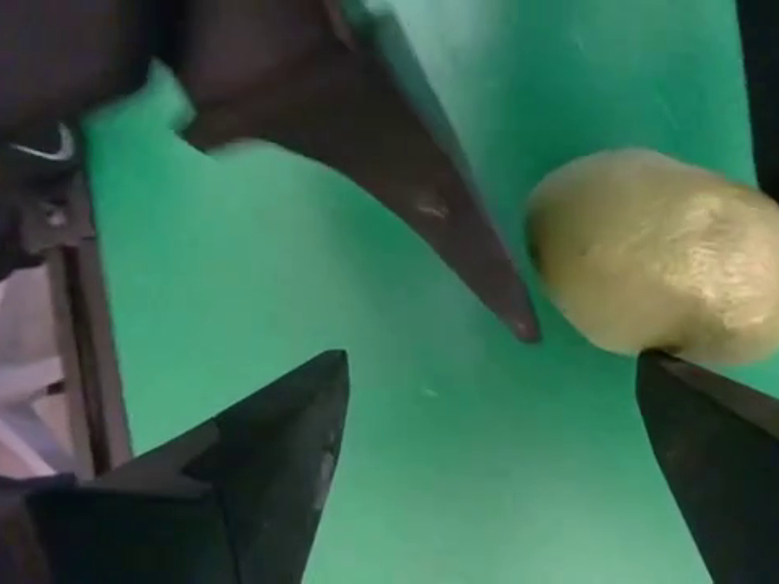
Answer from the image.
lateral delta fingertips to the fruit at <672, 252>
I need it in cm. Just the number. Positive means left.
-3.0
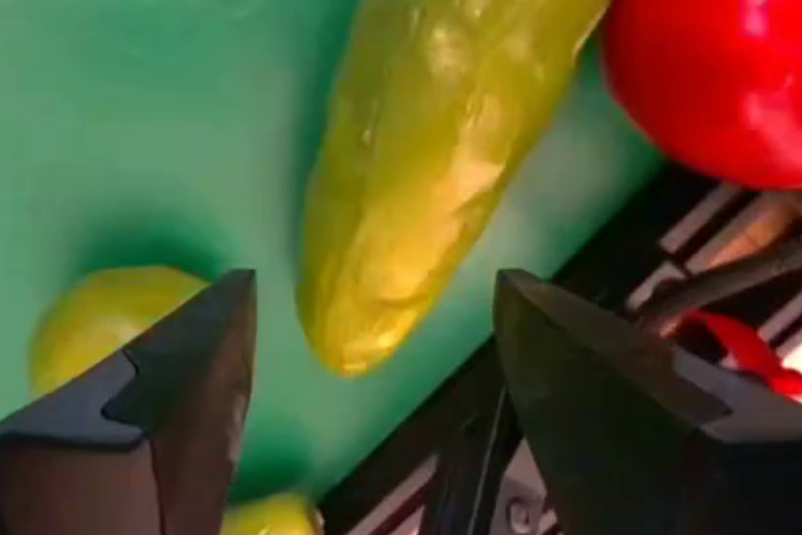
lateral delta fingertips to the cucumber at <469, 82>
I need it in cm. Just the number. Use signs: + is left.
-1.8
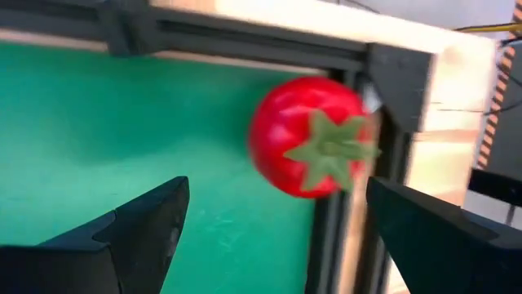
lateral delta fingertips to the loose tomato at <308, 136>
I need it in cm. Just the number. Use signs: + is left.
-1.6
